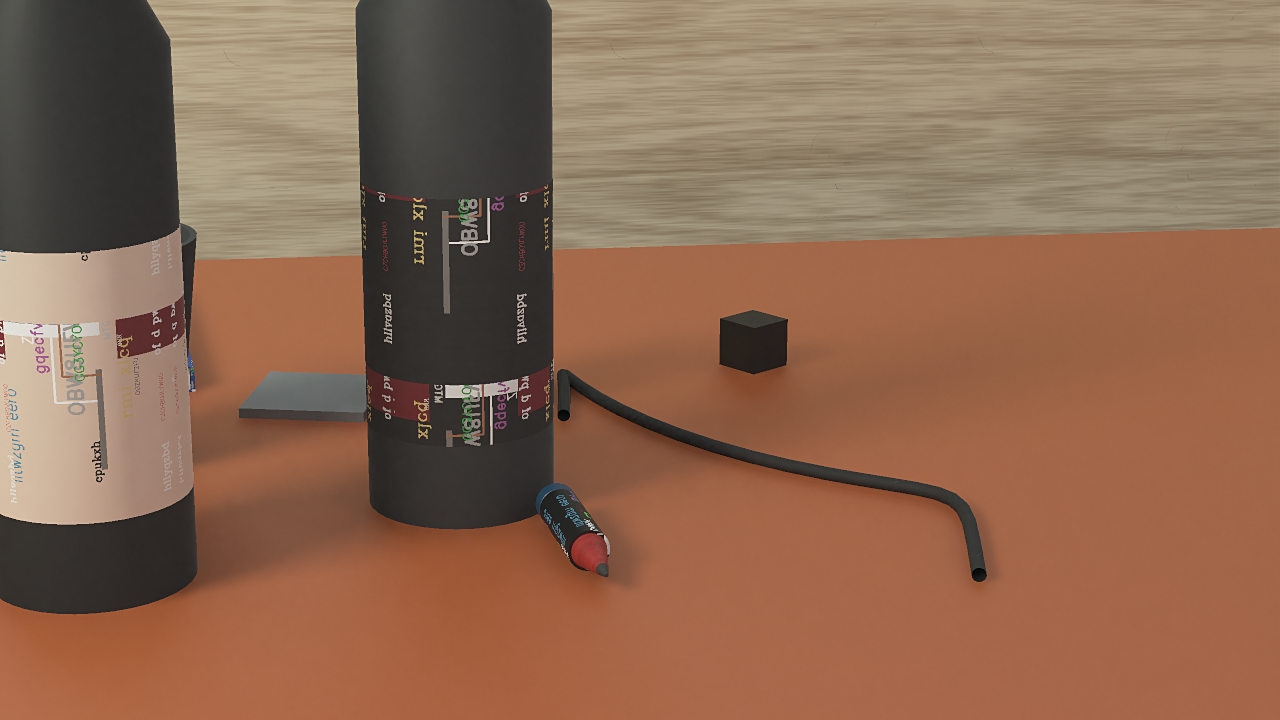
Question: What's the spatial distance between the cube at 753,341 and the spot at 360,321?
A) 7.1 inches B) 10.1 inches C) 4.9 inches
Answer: B)

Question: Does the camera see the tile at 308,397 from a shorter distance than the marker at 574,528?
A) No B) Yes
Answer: A)

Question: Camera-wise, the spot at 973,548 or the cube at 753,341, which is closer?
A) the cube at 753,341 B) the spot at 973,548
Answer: B)

